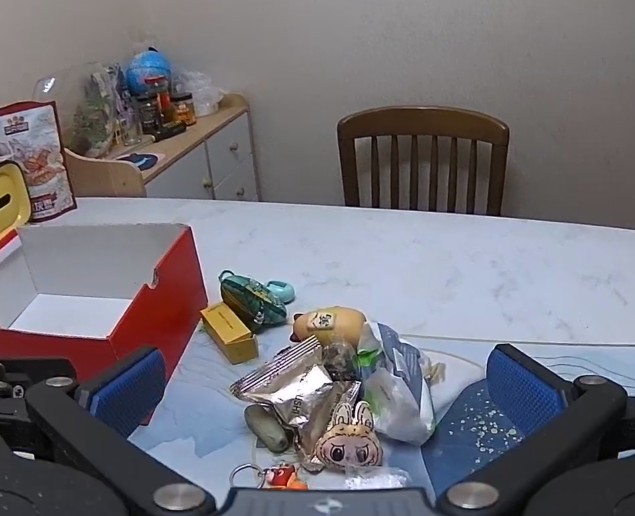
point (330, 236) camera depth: 74.1 centimetres
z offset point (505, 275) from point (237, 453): 20.2 centimetres
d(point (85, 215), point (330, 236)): 49.0 centimetres
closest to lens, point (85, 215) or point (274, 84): point (85, 215)
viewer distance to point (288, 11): 127.6 centimetres
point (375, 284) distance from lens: 62.2 centimetres
